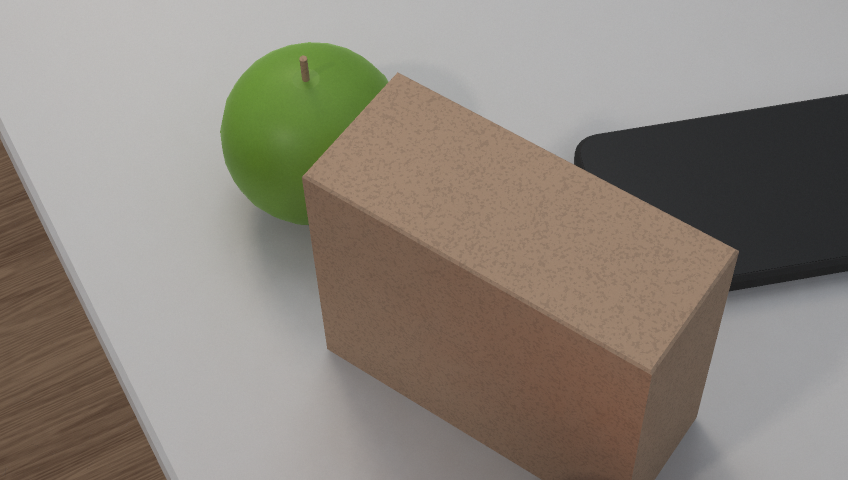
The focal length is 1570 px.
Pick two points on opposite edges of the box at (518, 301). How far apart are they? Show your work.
Physical span: about 13.9 cm
Opposite edges: (304, 189), (701, 397)
Span in pixels = sqrt((701 - 304)^2 + (397 - 189)^2) = 448 px
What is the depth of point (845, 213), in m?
0.533
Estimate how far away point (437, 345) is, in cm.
46.4
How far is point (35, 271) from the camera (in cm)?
167.2
